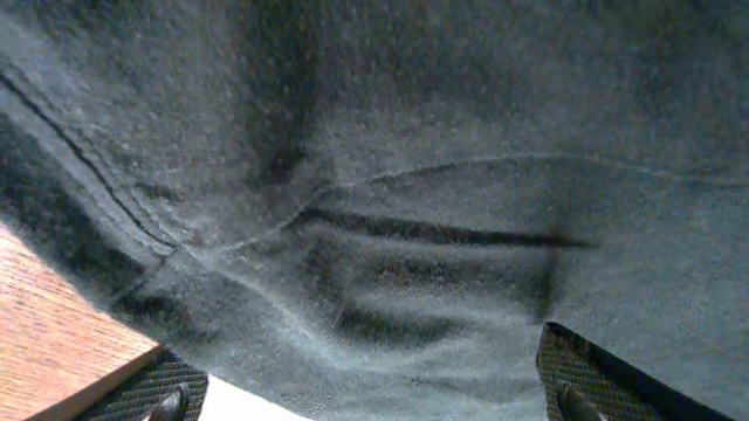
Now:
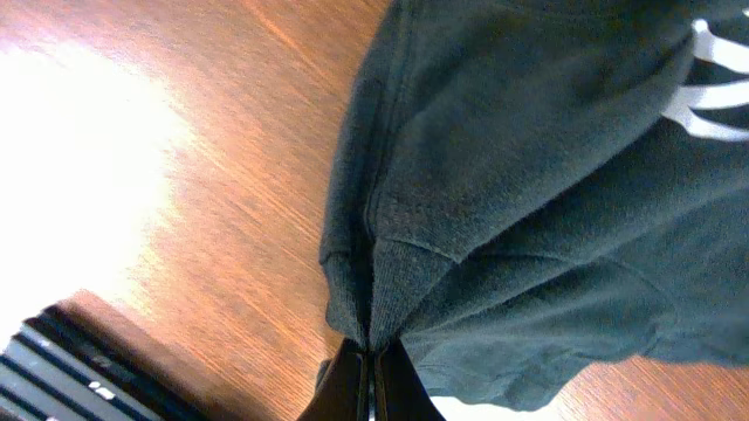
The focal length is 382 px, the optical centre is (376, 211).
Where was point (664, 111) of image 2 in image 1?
out of view
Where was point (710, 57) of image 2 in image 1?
out of view
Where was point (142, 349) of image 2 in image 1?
out of view
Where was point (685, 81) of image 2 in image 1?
out of view
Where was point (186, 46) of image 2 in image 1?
out of view
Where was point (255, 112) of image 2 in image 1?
out of view
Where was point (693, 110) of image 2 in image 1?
out of view
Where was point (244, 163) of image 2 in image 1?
out of view
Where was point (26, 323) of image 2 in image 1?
out of view
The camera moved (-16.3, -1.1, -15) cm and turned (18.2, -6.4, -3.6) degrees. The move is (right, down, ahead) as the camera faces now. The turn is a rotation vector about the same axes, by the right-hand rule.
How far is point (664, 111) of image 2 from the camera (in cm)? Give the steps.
Match in image 1: out of view, so can't triangulate
Depth ≈ 20.4 cm
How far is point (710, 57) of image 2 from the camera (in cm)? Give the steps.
Match in image 1: out of view, so can't triangulate
Depth ≈ 19.7 cm
